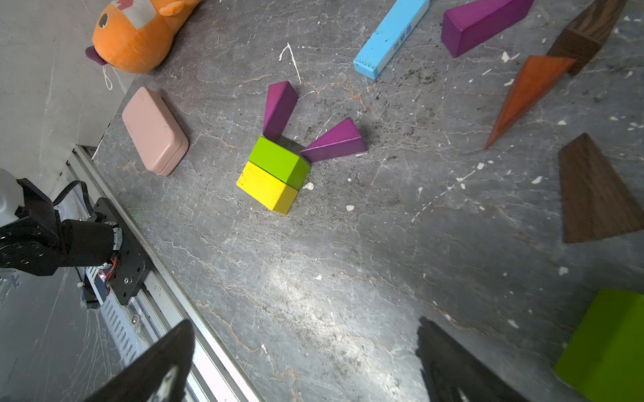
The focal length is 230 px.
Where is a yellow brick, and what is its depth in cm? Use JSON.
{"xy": [276, 194], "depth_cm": 23.0}
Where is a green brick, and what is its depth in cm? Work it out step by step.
Location: (278, 161)
Edges: (253, 149), (306, 177)
Apparent span = sqrt((306 - 253)^2 + (177 - 149)^2) = 60 px
Real span ≈ 6.6 cm
Distance from the camera = focal length * real span / apparent span = 230 * 6.6 / 60 = 25.3 cm
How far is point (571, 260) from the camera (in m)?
0.16
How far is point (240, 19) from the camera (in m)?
0.36
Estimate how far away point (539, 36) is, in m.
0.19
